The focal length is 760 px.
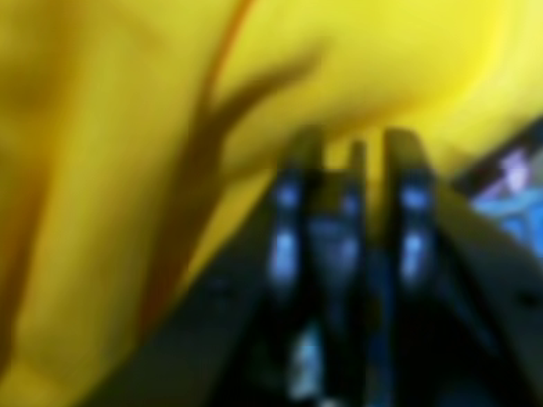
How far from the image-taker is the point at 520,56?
12.2 cm

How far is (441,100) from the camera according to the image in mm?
126

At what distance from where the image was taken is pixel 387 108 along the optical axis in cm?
12.9

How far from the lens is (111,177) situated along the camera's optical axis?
13.1 cm

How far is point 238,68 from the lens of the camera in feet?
0.426

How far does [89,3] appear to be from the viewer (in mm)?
132

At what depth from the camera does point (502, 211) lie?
145 millimetres

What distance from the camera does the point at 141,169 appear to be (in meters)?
0.130

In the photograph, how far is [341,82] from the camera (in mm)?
129

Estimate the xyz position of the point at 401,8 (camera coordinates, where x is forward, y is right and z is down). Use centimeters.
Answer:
(12.7, 2.2, -3.3)
